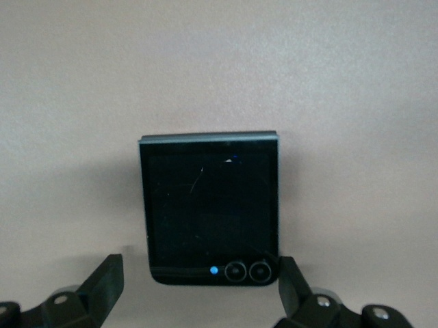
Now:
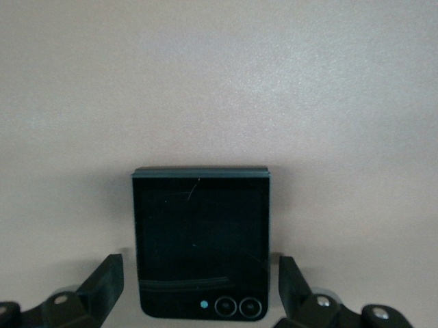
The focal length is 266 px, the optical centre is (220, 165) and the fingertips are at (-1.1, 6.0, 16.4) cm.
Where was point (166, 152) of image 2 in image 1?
[171, 128]
